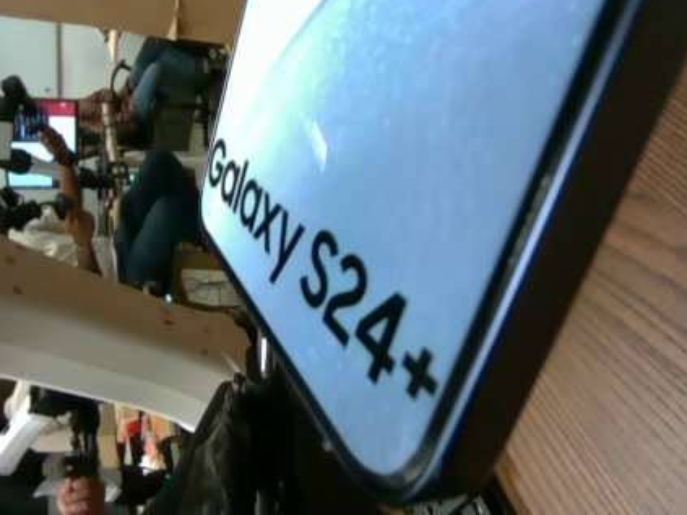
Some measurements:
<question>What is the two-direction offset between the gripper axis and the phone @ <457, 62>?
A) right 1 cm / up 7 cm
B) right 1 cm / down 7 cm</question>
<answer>A</answer>
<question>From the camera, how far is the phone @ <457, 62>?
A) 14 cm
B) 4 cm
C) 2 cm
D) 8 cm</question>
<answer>B</answer>
